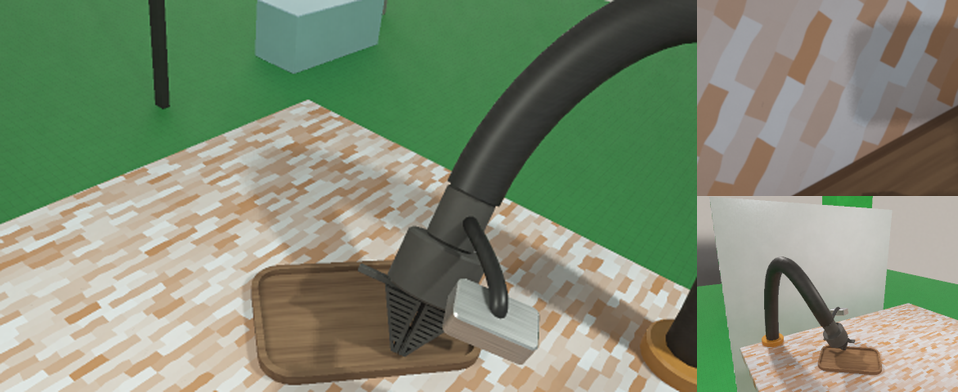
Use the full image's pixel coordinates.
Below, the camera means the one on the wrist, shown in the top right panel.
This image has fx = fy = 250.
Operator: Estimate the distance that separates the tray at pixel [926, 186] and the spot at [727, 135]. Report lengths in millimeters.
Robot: Somewhere around 109 mm.
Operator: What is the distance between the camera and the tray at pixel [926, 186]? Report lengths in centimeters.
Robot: 14.0 cm, roughly.
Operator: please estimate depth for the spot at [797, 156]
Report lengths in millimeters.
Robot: The depth is 121 mm.
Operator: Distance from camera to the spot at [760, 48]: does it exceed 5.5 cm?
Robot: yes
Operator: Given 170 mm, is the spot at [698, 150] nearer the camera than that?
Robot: yes
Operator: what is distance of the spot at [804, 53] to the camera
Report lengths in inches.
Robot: 4.7 in.
